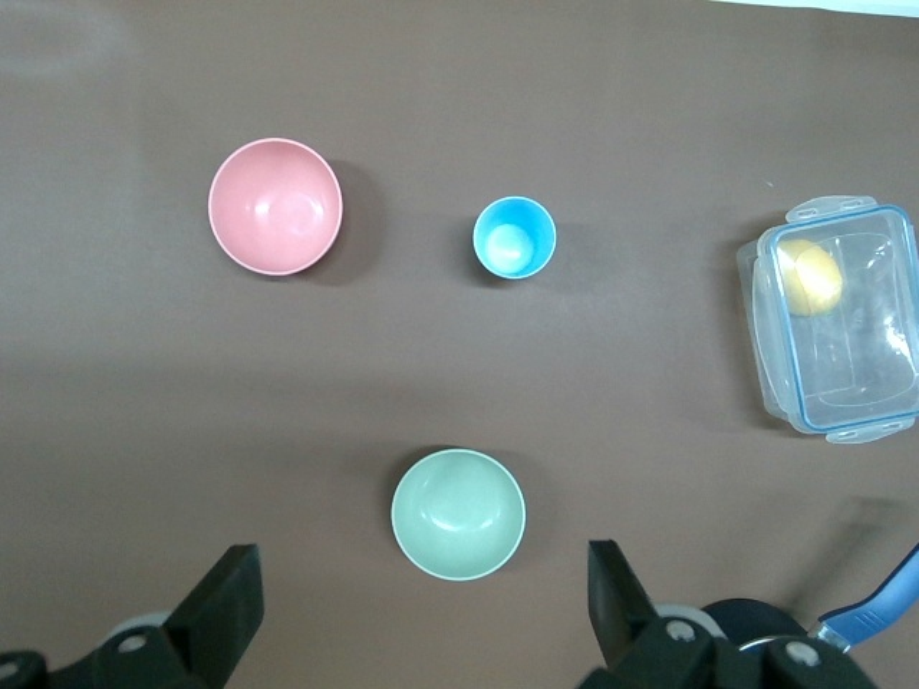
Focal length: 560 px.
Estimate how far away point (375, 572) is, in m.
0.613
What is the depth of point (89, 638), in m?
0.626
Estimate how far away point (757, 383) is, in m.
0.588
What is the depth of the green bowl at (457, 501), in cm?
56.8
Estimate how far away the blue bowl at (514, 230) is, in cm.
55.3
